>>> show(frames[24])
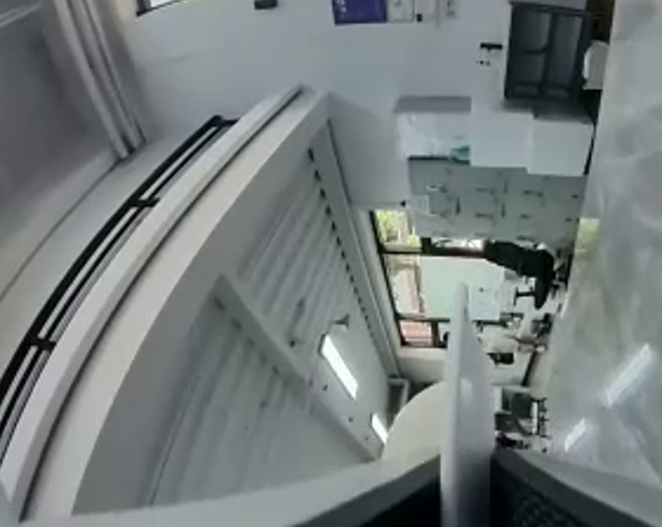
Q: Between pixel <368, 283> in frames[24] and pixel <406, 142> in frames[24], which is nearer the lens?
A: Pixel <406, 142> in frames[24]
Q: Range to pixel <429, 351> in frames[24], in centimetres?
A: 556 cm
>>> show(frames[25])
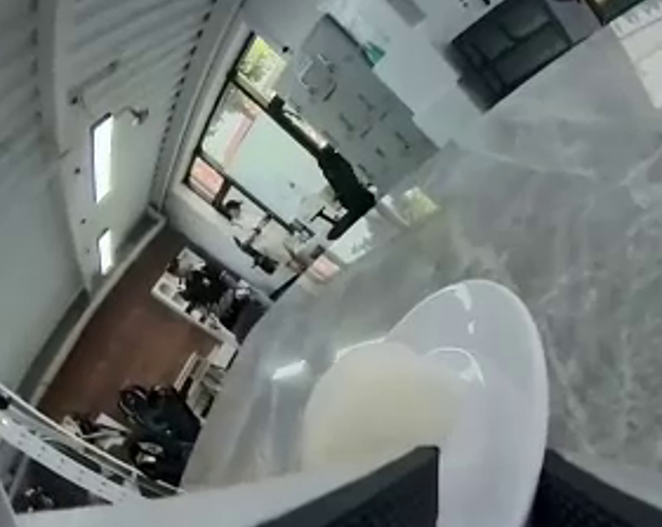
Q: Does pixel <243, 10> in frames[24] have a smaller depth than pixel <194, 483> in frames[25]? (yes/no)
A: No
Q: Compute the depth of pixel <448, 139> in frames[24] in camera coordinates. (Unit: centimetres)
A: 279 cm
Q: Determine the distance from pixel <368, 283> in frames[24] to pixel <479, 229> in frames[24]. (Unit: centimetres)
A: 209 cm
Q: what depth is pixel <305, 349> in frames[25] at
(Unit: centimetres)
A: 37 cm
